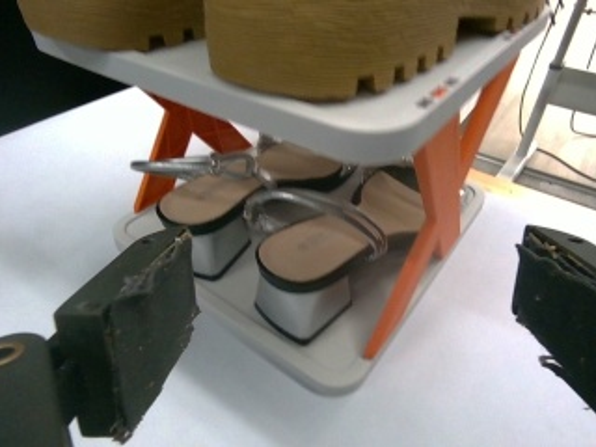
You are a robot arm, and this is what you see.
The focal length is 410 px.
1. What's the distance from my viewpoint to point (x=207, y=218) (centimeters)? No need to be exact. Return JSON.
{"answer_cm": 28}
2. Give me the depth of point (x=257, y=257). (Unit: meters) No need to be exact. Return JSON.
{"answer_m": 0.24}
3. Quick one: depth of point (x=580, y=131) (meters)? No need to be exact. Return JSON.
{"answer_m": 1.84}
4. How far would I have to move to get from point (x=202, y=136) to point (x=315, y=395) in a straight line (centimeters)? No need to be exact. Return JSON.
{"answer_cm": 25}
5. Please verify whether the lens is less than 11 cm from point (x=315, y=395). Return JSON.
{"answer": false}
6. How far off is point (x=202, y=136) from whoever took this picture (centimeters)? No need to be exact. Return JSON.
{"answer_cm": 38}
